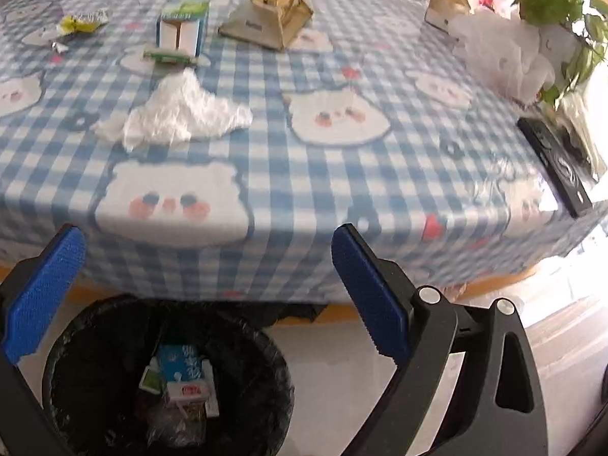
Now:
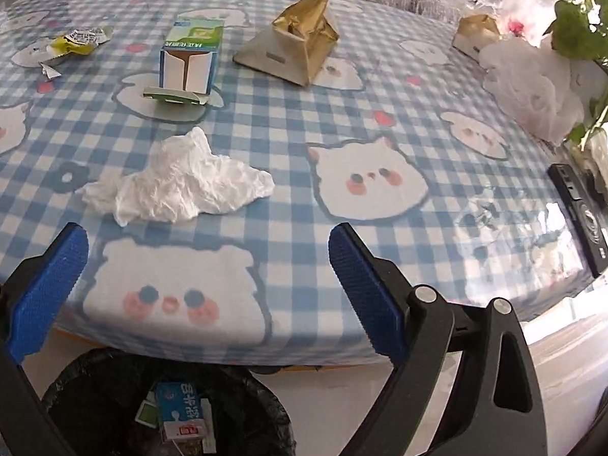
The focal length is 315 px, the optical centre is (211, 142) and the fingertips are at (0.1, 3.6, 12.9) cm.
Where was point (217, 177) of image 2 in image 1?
[205, 107]
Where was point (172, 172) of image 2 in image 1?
[169, 100]
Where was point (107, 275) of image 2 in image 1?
[115, 188]
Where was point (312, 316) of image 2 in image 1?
[288, 214]
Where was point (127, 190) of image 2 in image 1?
[133, 119]
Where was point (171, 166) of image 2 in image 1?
[169, 95]
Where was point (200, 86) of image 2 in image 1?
[190, 48]
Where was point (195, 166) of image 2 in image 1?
[188, 96]
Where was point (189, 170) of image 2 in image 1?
[183, 99]
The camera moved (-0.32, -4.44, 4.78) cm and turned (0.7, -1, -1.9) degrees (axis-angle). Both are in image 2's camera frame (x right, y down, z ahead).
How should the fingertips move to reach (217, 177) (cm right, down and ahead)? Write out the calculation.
In image 1: (205, 107)
Lens distortion: small
Without the rotation = (205, 107) rotated by (-0.7, 1, 1.9) degrees = (212, 111)
Disparity in y = 111 − 177 = -66 px
Pixels from centre = 111 − 142 = -31 px
Depth = (focal length × move down − pixels from centre × move ahead) / disparity = (315 × (-4.44) − (-31) × 4.78) / (-66) = (-1398.6 − (-148.18)) / (-66) = -1250.42 / (-66) = 18.9 cm
Right of the camera = (x − centre x) × depth / focal length = (217 − 211) × 18.9 / 315 = 0.4 cm
Down from the camera = (y − centre y) × depth / focal length = (177 − 142) × 18.9 / 315 = 2.1 cm
Offset = (right, down, depth) − fingertips = (0.4, 2.1, 18.9) − (0.1, 3.6, 12.9) = (0.3, -1.5, 6.0) cm
Between the fingers? no
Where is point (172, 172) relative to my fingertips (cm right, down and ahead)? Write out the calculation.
In image 1: (169, 100)
Lens distortion: small
Without the rotation = (169, 100) rotated by (-0.7, 1, 1.9) degrees = (176, 103)
Disparity in y = 103 − 172 = -69 px
Pixels from centre = 103 − 142 = -39 px
Depth = (focal length × move down − pixels from centre × move ahead) / disparity = (315 × (-4.44) − (-39) × 4.78) / (-69) = (-1398.6 − (-186.42)) / (-69) = -1212.18 / (-69) = 17.6 cm
Right of the camera = (x − centre x) × depth / focal length = (172 − 211) × 17.6 / 315 = -2.2 cm
Down from the camera = (y − centre y) × depth / focal length = (172 − 142) × 17.6 / 315 = 1.7 cm
Offset = (right, down, depth) − fingertips = (-2.2, 1.7, 17.6) − (0.1, 3.6, 12.9) = (-2.3, -1.9, 4.7) cm
Between the fingers? no
